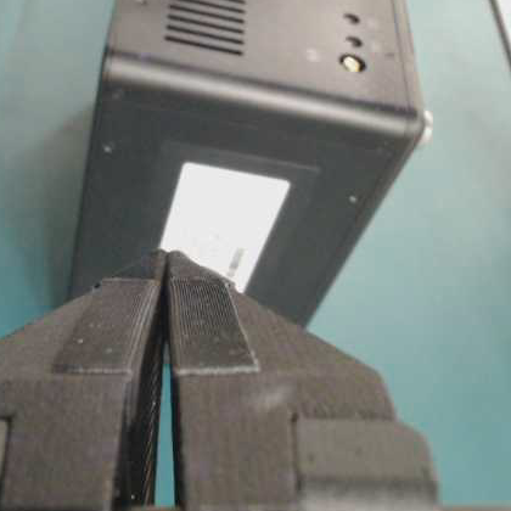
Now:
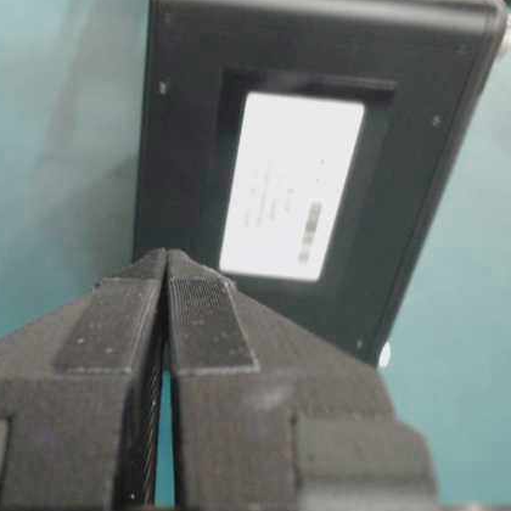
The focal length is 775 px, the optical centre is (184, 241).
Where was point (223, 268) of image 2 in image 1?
hidden
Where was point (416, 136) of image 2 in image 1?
[334, 208]
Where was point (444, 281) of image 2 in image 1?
[361, 272]
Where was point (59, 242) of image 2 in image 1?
[5, 208]
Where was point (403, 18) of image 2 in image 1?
[332, 118]
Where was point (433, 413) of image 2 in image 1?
hidden
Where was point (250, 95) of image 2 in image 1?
[186, 164]
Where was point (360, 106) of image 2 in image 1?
[286, 183]
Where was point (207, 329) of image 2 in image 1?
on the gripper
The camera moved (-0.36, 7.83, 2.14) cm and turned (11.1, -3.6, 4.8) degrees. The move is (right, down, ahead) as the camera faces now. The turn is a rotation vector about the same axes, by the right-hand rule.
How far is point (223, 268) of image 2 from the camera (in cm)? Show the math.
Match in image 1: hidden, so can't triangulate
Depth by eye ≈ 32.7 cm
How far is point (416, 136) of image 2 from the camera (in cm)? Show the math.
Match in image 1: (334, 208)
Lens distortion: small
Without the rotation = (334, 208) rotated by (-11.1, 3.6, -4.8) degrees = (390, 345)
Parallax in y = 345 - 136 = 209 px
Pixels from centre = 345 - 241 = 104 px
Depth = (focal length * move down - pixels from centre * move ahead) / parallax = (775 * 7.83 - 104 * 2.14) / 209 = (6068.25 - 222.56) / 209 = 5845.69 / 209 = 28.0 cm
